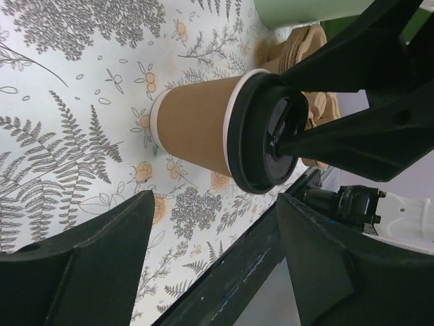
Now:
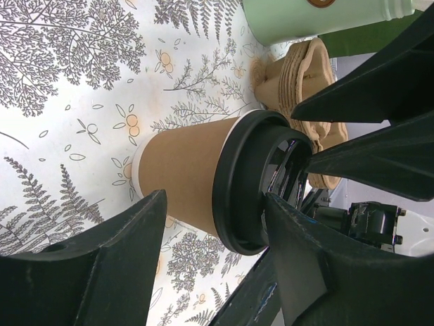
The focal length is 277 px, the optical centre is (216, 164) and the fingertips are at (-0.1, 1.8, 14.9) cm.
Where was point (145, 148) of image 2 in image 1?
[160, 102]
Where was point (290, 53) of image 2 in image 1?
[292, 36]
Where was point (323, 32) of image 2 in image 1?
[323, 18]
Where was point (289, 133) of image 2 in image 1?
[287, 91]
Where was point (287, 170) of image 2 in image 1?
[286, 124]
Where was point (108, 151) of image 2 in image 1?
[129, 101]
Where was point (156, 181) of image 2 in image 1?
[171, 131]
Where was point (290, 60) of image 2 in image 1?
[291, 42]
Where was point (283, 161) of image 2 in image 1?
[282, 116]
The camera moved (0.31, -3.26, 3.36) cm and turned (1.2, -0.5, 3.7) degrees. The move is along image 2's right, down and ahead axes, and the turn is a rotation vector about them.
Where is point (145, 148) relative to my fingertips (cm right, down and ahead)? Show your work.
In image 1: (160, 102)
Lens distortion: small
With the camera's turn undone = (160, 102) rotated by (-1.2, 0.5, -3.7) degrees = (159, 112)
Disparity in y = 112 − 148 = -36 px
Pixels from centre = 112 − 164 = -52 px
Depth = (focal length × move down − pixels from centre × move ahead) ÷ disparity = (277 × (-3.26) − (-52) × 3.36) ÷ (-36) = (-903.02 − (-174.72)) ÷ (-36) = -728.3 ÷ (-36) = 20.2 cm
Right of the camera = (x − centre x) × depth ÷ focal length = (145 − 216) × 20.2 ÷ 277 = -5.2 cm
Down from the camera = (y − centre y) × depth ÷ focal length = (148 − 164) × 20.2 ÷ 277 = -1.2 cm
From the fingertips = (right, down, depth) − fingertips = (-5.2, -1.2, 20.2) − (-0.1, 1.8, 14.9) = (-5.1, -3.0, 5.3) cm
Would the fingertips close on that exact spot? no
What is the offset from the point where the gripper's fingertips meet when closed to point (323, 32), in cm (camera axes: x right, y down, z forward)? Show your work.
In image 1: (323, 18)
Lens distortion: small
With the camera's turn undone = (323, 18) rotated by (-1.2, 0.5, -3.7) degrees = (315, 18)
Disparity in y = 18 − 32 = -14 px
Pixels from centre = 18 − 164 = -146 px
Depth = (focal length × move down − pixels from centre × move ahead) ÷ disparity = (277 × (-3.26) − (-146) × 3.36) ÷ (-14) = (-903.02 − (-490.56)) ÷ (-14) = -412.46 ÷ (-14) = 29.5 cm
Right of the camera ≈ 11.5 cm
Down from the camera ≈ -14.2 cm
From the fingertips = (right, down, depth) − fingertips = (11.5, -14.2, 29.5) − (-0.1, 1.8, 14.9) = (11.6, -16.0, 14.6) cm
Would the fingertips close on that exact spot? no
